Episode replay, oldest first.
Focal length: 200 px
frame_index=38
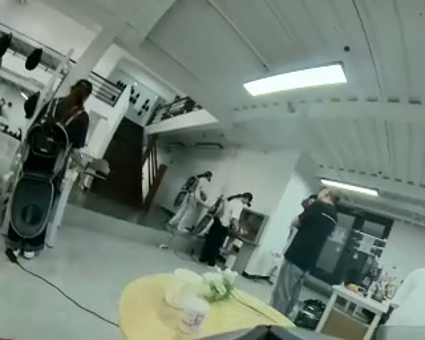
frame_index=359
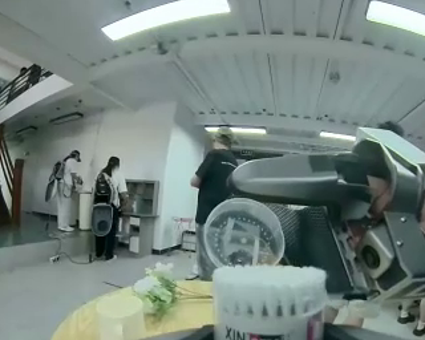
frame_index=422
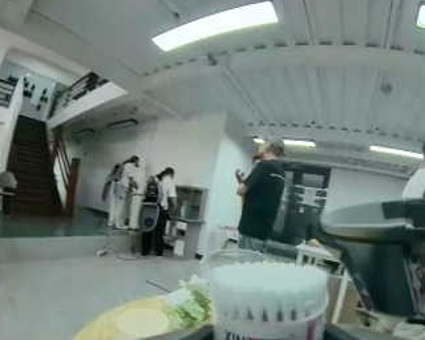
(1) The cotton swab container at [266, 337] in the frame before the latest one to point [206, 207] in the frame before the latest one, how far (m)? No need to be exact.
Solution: 1.7 metres
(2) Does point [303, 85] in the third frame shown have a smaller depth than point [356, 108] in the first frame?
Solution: no
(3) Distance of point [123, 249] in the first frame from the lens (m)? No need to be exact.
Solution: 2.8 metres
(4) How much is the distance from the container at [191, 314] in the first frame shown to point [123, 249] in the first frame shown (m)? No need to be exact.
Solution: 2.8 metres
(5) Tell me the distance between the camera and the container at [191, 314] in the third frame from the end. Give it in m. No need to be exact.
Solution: 0.4 metres
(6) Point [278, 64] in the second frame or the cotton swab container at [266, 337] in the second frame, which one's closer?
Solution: the cotton swab container at [266, 337] in the second frame
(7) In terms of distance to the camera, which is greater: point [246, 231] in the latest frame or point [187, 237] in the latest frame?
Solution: point [187, 237] in the latest frame
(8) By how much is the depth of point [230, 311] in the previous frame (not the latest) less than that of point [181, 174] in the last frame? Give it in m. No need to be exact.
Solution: 4.0 metres
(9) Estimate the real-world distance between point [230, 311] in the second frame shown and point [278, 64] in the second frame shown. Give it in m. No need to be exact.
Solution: 3.0 metres
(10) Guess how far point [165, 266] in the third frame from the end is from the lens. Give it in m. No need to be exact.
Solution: 2.7 metres
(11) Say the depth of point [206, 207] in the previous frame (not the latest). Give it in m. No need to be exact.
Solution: 1.7 metres
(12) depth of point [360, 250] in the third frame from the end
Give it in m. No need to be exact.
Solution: 3.8 metres
